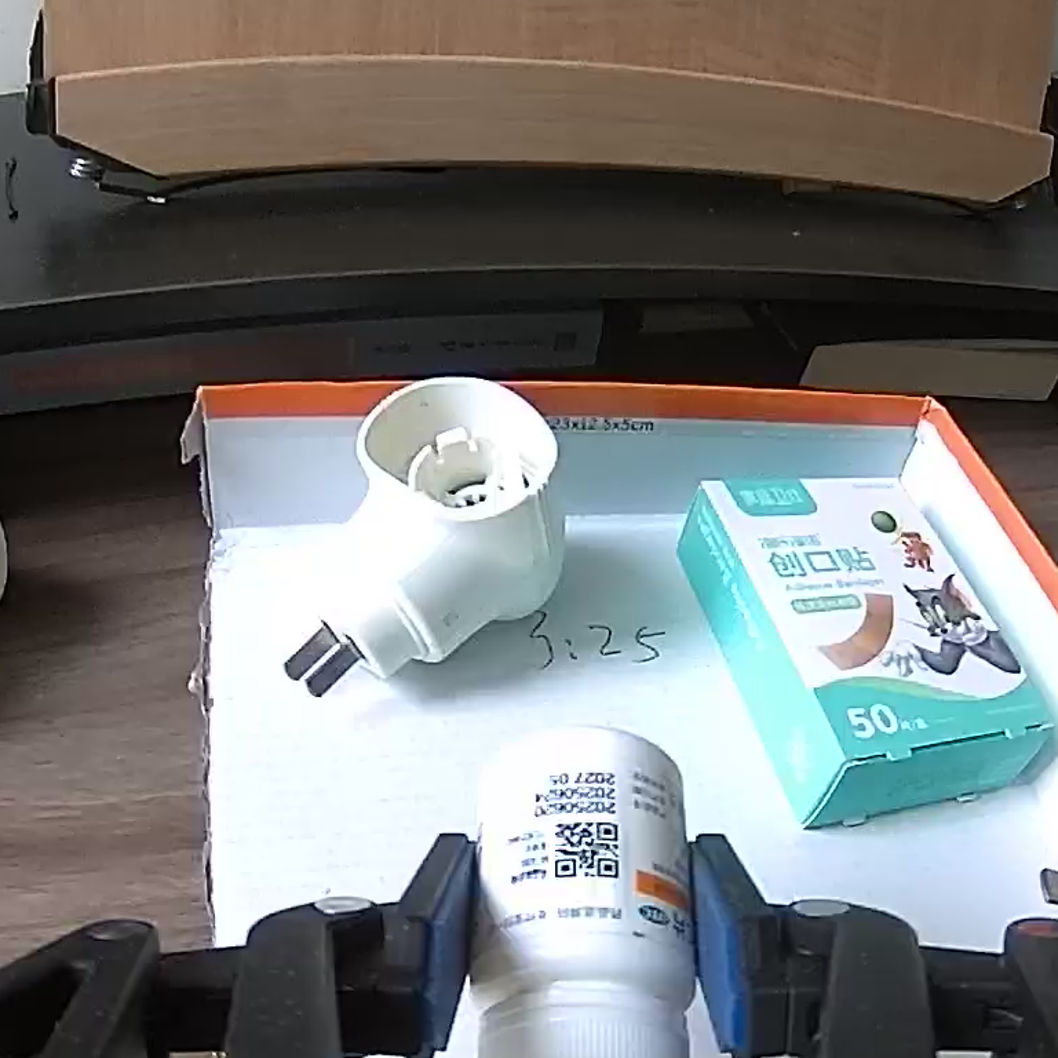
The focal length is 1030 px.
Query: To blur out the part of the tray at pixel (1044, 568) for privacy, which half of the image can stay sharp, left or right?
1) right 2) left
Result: 2)
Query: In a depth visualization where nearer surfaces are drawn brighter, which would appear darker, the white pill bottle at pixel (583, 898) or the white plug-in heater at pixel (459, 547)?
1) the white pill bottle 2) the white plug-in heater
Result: 2)
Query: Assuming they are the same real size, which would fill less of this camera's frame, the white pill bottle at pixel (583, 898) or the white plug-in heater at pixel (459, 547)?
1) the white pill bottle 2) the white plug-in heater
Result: 2)
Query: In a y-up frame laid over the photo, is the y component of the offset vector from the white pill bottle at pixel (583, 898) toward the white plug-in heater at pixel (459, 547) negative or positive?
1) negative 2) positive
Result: 2)
